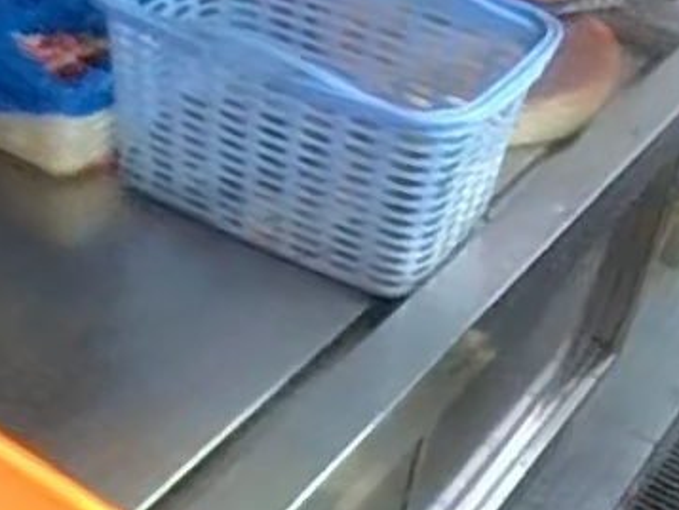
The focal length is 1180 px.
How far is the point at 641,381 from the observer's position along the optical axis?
7.555ft

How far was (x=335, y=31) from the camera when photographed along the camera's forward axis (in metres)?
1.392

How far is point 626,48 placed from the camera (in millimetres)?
1711

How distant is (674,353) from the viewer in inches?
94.24

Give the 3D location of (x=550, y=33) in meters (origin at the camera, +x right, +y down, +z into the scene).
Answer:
(0.217, -0.228, 1.237)

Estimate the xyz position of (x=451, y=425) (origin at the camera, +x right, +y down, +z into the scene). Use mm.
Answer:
(171, 261, 1793)

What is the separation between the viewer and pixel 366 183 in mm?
1173

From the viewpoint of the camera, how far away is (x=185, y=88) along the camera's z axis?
4.111 feet

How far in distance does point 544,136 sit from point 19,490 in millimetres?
911

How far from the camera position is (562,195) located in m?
1.390

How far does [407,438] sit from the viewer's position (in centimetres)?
119.8

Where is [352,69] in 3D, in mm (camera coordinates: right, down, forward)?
(15, -217, 1398)

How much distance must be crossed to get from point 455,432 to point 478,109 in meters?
0.800

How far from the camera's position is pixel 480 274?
1.260 m
